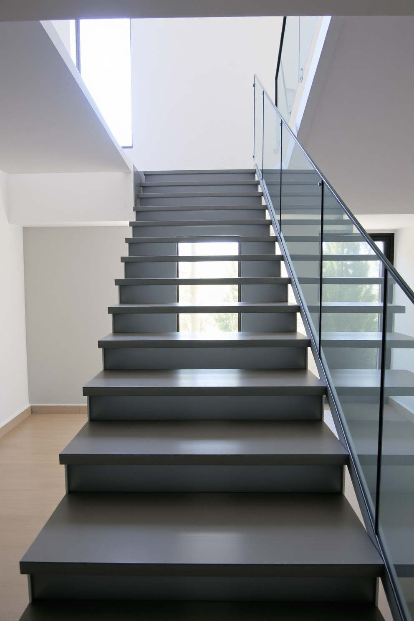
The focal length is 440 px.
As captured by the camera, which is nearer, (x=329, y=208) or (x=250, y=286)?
(x=329, y=208)

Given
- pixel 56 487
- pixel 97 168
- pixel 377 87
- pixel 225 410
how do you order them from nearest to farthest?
pixel 225 410
pixel 377 87
pixel 56 487
pixel 97 168

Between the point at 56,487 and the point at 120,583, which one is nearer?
the point at 120,583

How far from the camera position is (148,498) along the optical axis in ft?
6.00

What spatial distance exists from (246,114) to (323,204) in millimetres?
4767

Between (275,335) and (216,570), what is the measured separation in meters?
1.40

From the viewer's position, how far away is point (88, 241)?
5.89m

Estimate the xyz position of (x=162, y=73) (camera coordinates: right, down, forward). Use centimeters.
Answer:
(-66, -349, 646)

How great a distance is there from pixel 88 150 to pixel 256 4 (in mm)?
2548

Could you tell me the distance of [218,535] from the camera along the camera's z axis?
62.2 inches

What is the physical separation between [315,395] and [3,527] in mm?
2492

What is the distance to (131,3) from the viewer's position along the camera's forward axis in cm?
174

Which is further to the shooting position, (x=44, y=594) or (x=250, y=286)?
(x=250, y=286)

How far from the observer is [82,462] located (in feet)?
5.96

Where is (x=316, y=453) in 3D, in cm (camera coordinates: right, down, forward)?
(45, 59, 181)

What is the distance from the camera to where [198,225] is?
12.2ft

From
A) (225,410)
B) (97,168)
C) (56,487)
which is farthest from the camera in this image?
(97,168)

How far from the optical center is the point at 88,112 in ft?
10.4

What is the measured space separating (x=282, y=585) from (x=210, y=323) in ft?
15.6

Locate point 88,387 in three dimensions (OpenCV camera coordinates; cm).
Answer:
(-58, 38, 214)

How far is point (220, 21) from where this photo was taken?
6.39 m

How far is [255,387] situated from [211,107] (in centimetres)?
551

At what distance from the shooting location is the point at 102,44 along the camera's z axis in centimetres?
655
